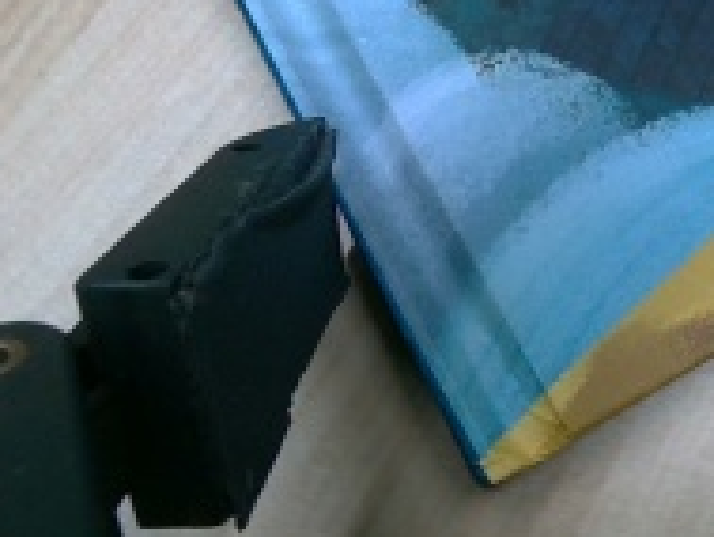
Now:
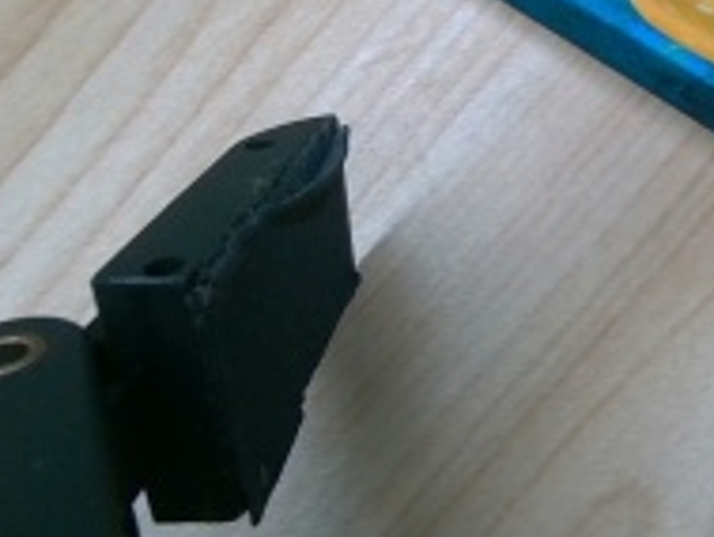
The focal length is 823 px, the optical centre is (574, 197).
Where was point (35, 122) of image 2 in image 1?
out of view
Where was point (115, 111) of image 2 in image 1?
out of view
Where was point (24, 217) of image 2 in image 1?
out of view
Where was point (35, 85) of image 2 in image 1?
out of view
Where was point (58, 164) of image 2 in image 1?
out of view
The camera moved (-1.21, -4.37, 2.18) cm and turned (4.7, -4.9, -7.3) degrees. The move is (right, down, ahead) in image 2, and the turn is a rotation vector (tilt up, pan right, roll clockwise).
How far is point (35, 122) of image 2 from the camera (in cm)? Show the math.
In image 1: out of view, so can't triangulate
Estimated depth ≈ 11.3 cm
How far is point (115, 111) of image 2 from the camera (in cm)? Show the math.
In image 1: out of view, so can't triangulate
Estimated depth ≈ 11.4 cm
